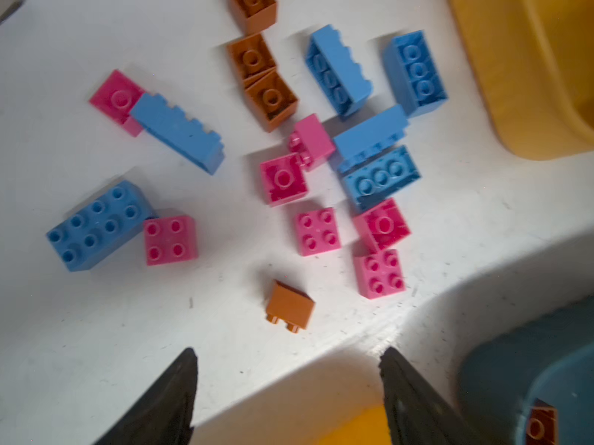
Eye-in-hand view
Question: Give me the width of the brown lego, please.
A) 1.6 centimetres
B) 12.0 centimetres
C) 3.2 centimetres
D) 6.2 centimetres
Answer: C) 3.2 centimetres

